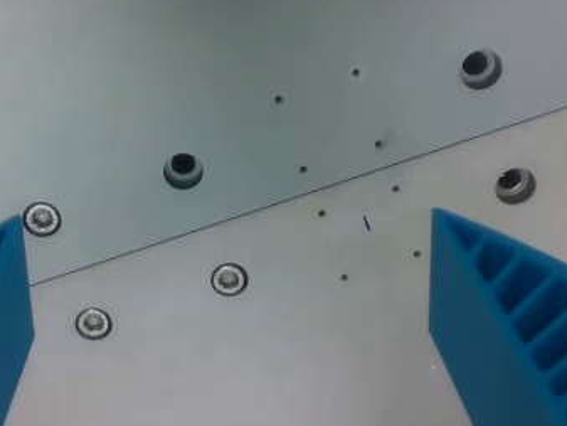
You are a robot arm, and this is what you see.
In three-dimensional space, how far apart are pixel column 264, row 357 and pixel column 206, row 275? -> About 2.2 inches
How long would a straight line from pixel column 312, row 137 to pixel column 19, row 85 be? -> About 5.3 inches
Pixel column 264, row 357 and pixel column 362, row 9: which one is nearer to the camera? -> Pixel column 362, row 9
